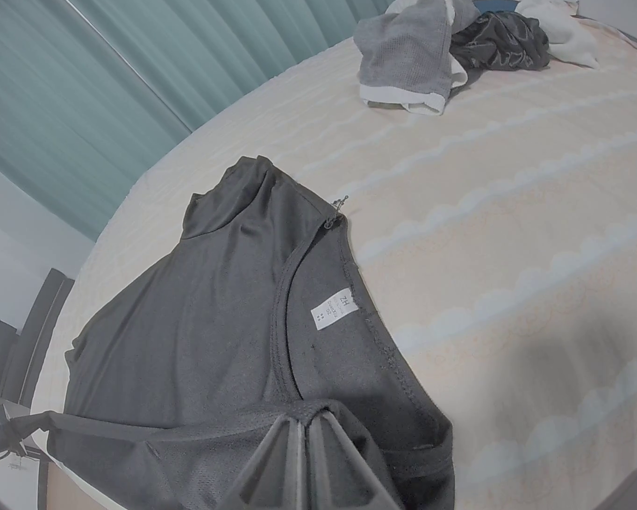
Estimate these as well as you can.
Which has the larger distance to the camera, the spot at column 467, row 190 or the spot at column 176, row 265? Tell me briefly.

The spot at column 176, row 265, I'd say.

I'm wondering how far the spot at column 262, row 300 is from the spot at column 170, row 379. (in centimeters) Tell me briefly.

11.8 cm

Could you estimate how far the spot at column 170, row 379 is from the camera in centimeters? Tell me briefly.

18.1 cm or so.

